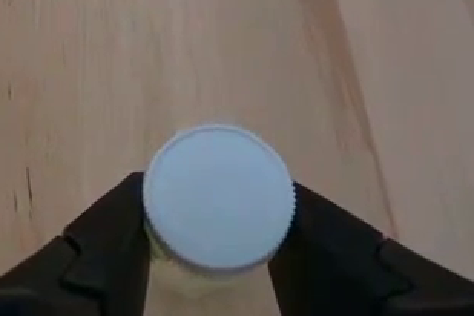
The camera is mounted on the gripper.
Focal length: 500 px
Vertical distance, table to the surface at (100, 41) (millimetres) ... 0
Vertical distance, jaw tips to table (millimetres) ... 38
